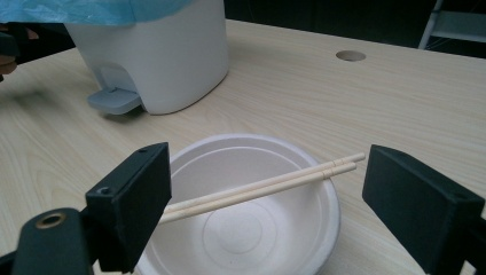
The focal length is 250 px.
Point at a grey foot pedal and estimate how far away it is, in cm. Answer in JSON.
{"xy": [115, 100], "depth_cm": 30.9}
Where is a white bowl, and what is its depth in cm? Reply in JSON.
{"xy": [268, 235], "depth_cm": 18.7}
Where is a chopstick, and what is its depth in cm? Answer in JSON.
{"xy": [185, 209], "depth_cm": 15.2}
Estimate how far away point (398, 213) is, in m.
0.082
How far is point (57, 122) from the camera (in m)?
0.335
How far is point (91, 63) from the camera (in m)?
0.323
